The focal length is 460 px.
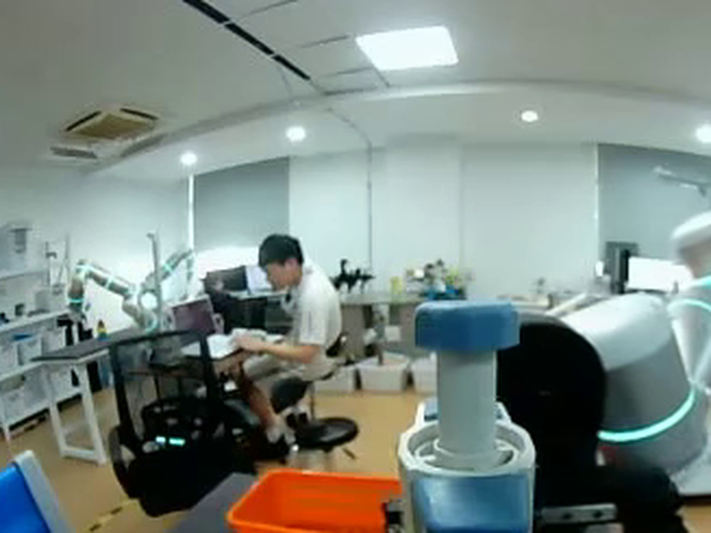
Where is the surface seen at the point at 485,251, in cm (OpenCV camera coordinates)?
(145.3, -19.5, 509.0)

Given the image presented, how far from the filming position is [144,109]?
362.0cm

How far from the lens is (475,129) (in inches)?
188.58

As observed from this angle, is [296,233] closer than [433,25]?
No

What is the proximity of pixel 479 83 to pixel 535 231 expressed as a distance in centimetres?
207.5

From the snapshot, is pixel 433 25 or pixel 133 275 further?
pixel 133 275

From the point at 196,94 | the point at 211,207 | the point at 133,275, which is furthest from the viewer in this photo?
the point at 211,207

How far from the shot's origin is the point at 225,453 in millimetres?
1624

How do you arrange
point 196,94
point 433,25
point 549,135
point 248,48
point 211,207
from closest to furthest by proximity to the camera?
point 433,25
point 248,48
point 196,94
point 549,135
point 211,207

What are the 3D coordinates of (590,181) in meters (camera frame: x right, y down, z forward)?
(2.573, -1.089, 4.746)

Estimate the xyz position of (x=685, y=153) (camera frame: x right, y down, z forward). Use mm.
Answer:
(3719, -1614, 4382)

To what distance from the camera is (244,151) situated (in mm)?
5462

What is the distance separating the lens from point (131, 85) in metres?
3.049

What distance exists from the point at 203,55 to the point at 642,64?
301.3 centimetres

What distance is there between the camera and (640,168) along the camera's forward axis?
4.571 meters

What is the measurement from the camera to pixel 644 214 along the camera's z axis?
4.566 meters

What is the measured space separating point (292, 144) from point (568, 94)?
3151mm

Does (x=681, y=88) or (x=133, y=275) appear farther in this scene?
(x=133, y=275)

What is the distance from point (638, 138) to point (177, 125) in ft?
15.448

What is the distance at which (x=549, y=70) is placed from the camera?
10.498ft

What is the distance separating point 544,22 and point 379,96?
64.46 inches

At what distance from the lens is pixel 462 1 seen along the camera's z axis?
231.4cm

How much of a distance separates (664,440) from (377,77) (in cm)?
373.1
